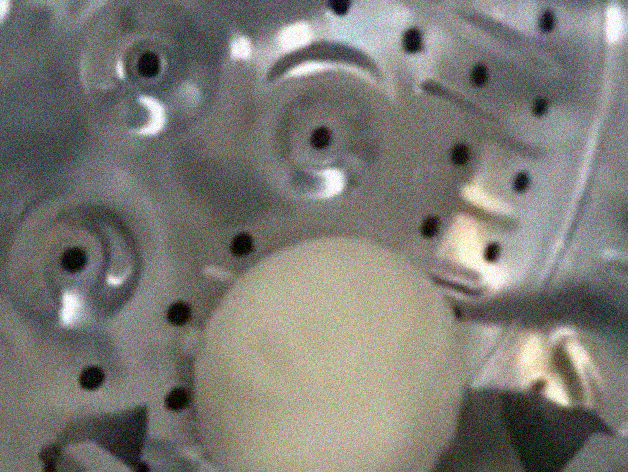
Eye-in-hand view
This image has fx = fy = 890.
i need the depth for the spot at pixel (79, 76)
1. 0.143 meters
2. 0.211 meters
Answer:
2.
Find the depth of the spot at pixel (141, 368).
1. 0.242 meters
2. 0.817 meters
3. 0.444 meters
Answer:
1.
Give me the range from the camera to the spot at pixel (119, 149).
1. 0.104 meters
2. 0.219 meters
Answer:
2.
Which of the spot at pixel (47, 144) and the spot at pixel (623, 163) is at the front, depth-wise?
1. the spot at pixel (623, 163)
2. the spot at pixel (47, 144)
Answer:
2.
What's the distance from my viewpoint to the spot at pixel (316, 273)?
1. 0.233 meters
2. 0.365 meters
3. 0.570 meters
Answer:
1.
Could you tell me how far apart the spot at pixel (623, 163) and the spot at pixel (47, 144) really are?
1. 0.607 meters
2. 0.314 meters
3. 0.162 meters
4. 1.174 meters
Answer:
3.
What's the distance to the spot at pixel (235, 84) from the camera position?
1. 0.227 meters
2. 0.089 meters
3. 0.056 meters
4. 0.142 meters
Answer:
1.
